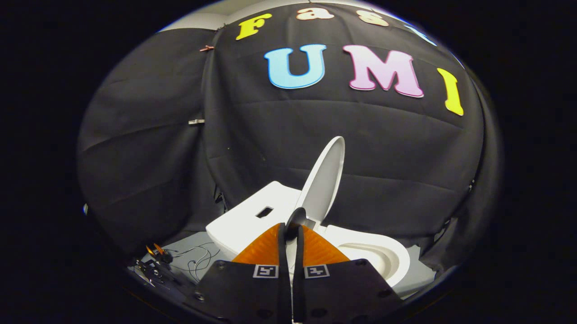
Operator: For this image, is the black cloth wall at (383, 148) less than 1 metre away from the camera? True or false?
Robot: True
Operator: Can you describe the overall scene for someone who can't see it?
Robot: A round fisheye view shows a black and orange gripper in front of a white toilet-like object with its lid raised. Behind it hangs a black cloth backdrop with large colorful letters, including a blue U, a pink M and a yellow I. Some dark cables and small items lie on the left.
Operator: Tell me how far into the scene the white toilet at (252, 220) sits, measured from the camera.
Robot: 0.372 metres
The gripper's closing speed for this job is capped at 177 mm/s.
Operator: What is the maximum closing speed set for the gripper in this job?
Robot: The gripper's closing speed is capped at 177 mm/s.
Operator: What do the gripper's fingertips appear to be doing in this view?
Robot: The fingertips are close together by the raised white lid, but it isn't clear whether they are gripping anything.
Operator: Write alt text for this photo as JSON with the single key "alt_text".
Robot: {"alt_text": "Fisheye view of a gripper in front of a white toilet-like object with a raised lid, with colorful letters on a black cloth backdrop."}
